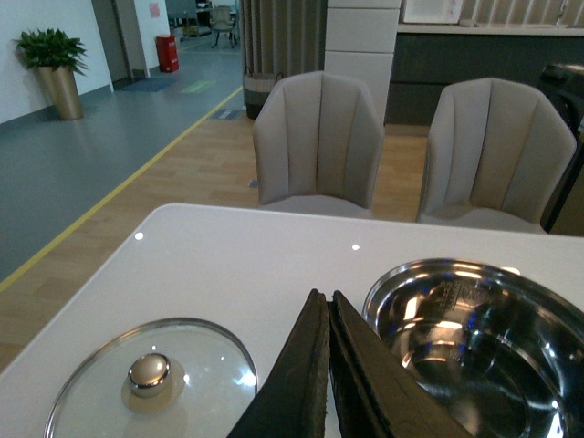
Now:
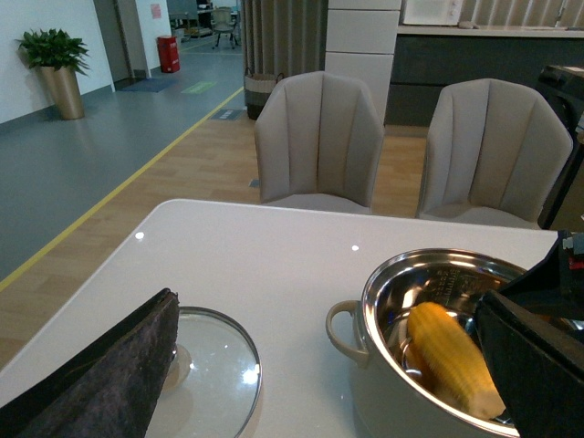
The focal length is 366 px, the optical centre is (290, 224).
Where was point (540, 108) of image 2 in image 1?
[543, 107]
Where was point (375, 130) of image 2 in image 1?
[375, 130]
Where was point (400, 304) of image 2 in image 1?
[401, 316]
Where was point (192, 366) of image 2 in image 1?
[186, 381]
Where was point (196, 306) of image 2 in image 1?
[191, 316]
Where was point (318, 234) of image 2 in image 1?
[318, 239]
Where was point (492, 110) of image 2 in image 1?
[494, 111]
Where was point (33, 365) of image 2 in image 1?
[22, 380]
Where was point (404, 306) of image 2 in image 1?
[406, 318]
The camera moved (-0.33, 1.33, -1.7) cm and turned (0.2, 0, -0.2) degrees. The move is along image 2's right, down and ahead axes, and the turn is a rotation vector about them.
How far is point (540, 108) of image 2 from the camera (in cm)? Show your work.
Match in image 1: (543, 107)
Lens distortion: small
Corrected for the turn = (543, 107) rotated by (-0.2, 0, 0.2) degrees = (543, 109)
Disparity in x = 543 − 540 = 3 px, too small to triangulate
Estimated depth ≈ 126.8 cm
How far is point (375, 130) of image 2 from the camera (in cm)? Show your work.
Match in image 1: (375, 130)
Lens distortion: small
Corrected for the turn = (375, 130) rotated by (-0.2, 0, 0.2) degrees = (375, 132)
Disparity in y = 132 − 130 = 2 px, too small to triangulate
Estimated depth ≈ 131.3 cm
